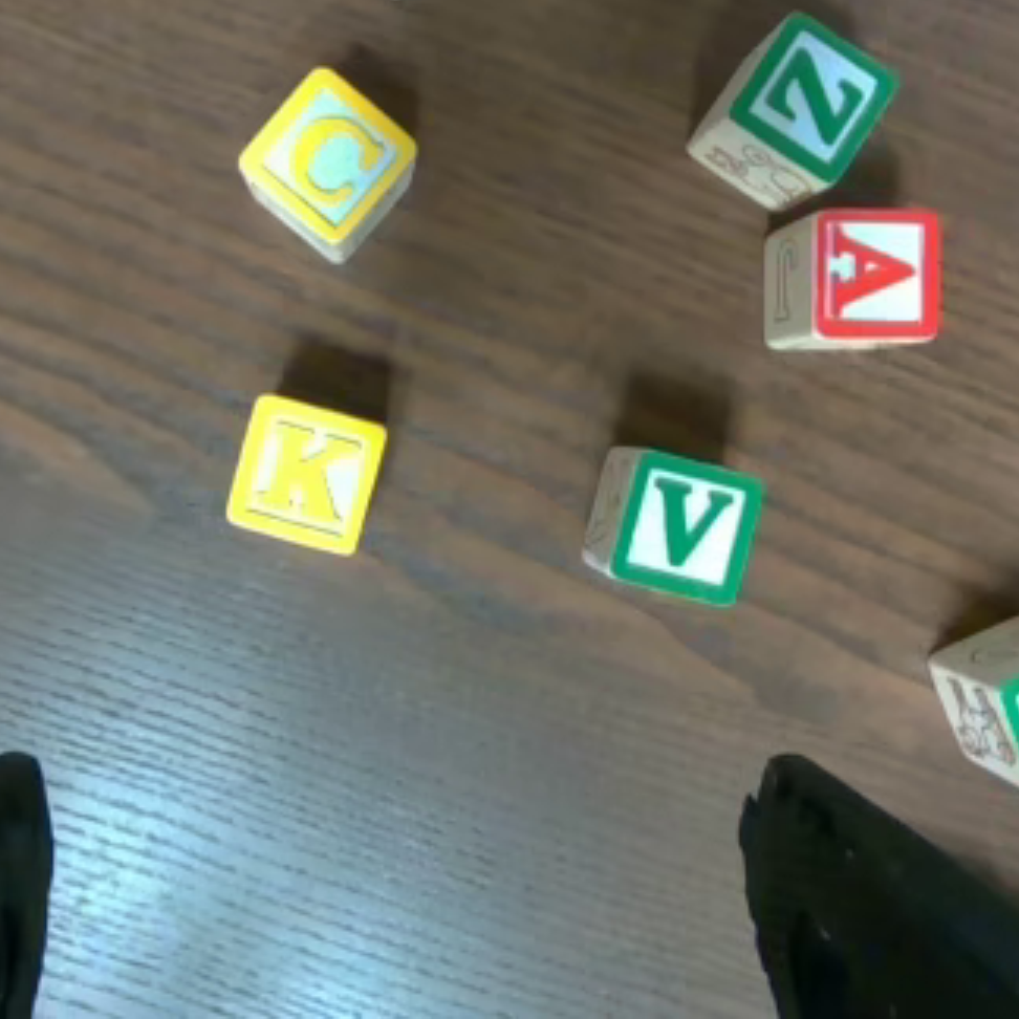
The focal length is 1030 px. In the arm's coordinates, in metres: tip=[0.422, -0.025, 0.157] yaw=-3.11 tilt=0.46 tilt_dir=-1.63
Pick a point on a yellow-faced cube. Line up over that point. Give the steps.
Yellow-faced cube: at (309, 463)
Where the gripper would land: (355, 590)
Offset right in the image ≈ -0.012 m
Offset up in the image ≈ 0.032 m
Image right, in the arm's axes = (cos(yaw), sin(yaw)) = (cos(-3.11), sin(-3.11)) = (-1.000, -0.032)
Image up, in the arm's axes = (-sin(yaw), cos(yaw)) = (0.032, -1.000)
Move = offset right * image right + offset up * image up = -0.012 * (-1.000, -0.032) + 0.032 * (0.032, -1.000) = (0.013, -0.032) m
Goal = tip + move = (0.422, -0.025) + (0.013, -0.032) = (0.435, -0.057) m
Length of the move = sqrt(0.013^2 + (-0.032)^2) = 0.035 m
Lined up already (within 0.02 m)? 0.035 >= 0.02, so no
